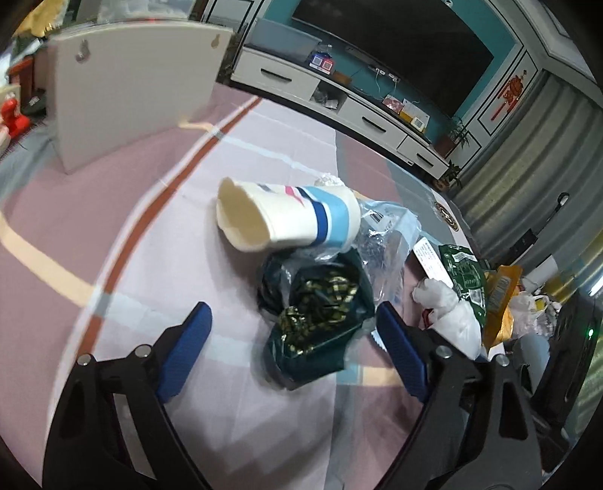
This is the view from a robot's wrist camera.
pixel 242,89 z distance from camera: 1422 mm
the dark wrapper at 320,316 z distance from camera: 102 mm
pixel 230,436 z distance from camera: 84 mm
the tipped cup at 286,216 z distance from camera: 112 mm
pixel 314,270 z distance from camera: 114 mm
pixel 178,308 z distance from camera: 115 mm
